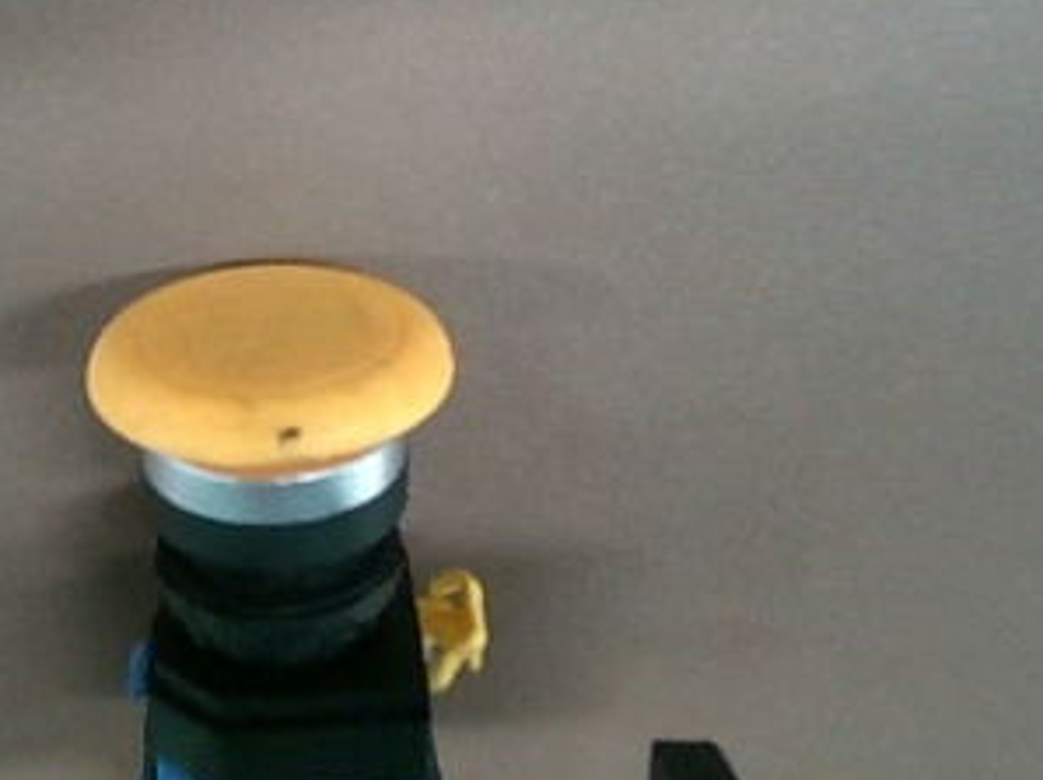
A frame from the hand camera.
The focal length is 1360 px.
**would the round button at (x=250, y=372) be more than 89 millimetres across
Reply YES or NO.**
NO

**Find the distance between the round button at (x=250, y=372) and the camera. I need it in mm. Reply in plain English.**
The z-distance from the camera to the round button at (x=250, y=372) is 134 millimetres.

